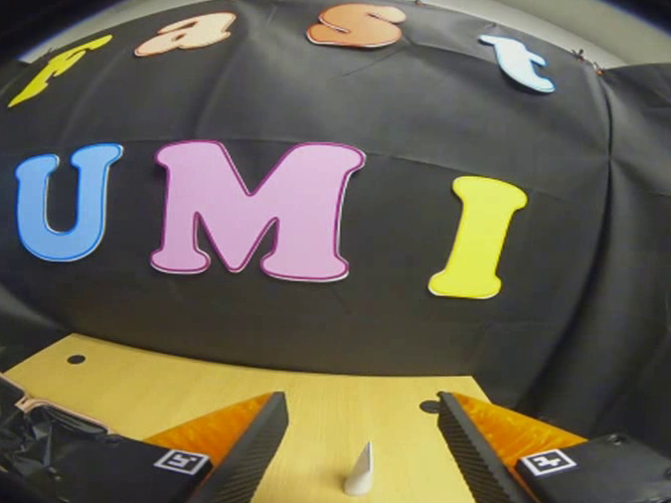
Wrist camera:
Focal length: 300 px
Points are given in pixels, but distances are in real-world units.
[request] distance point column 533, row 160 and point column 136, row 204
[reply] 78.8 centimeters
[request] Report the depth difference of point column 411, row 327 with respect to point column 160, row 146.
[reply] 13.6 centimeters
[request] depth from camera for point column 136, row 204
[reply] 47.1 centimeters
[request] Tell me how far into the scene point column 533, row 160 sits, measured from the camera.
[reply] 49.0 centimeters
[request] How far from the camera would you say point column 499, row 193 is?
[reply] 50.6 centimeters
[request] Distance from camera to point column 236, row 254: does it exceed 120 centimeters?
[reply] no
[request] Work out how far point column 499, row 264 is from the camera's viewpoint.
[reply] 54.7 centimeters
